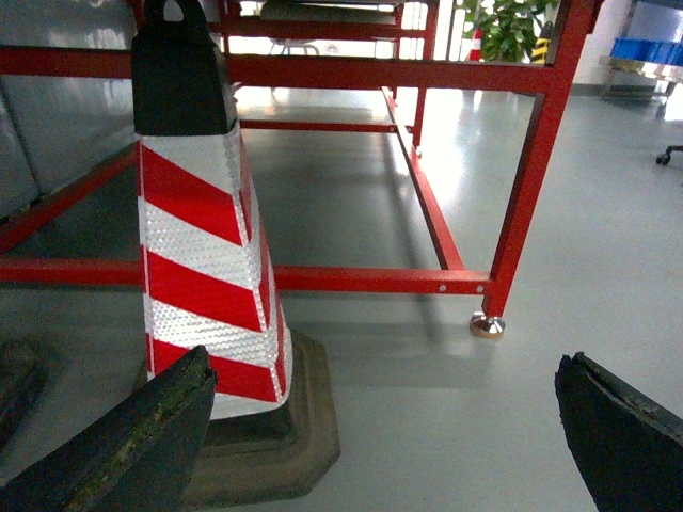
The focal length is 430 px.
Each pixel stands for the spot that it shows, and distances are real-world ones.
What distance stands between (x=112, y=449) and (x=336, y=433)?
69.6 centimetres

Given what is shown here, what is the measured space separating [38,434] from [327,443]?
1.589ft

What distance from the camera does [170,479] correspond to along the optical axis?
0.262ft

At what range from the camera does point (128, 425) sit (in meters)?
0.074

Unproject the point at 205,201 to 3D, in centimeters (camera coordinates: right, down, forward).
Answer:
(-17.1, -7.6, 50.8)

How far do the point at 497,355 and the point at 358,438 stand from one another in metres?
0.377

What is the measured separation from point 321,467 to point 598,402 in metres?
0.658

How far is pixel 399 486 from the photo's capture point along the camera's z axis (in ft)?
2.195

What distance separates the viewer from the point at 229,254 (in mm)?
540

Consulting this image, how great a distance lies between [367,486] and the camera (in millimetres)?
667

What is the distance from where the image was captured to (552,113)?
2.346ft

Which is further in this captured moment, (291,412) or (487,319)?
(487,319)

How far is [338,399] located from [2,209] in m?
1.128

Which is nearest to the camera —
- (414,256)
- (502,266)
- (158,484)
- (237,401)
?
(158,484)

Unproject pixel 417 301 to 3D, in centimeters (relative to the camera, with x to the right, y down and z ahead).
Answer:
(17.5, 9.4, 109.5)

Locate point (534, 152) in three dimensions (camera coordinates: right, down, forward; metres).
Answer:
(0.326, -0.199, 0.750)

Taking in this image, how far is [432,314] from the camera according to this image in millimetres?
1052

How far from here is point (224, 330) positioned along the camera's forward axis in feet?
1.913

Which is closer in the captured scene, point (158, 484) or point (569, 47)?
point (158, 484)

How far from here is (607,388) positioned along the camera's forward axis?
8.6 centimetres

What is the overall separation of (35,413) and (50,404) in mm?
24

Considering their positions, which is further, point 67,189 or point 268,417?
point 67,189

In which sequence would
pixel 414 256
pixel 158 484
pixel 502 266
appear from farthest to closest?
1. pixel 414 256
2. pixel 502 266
3. pixel 158 484
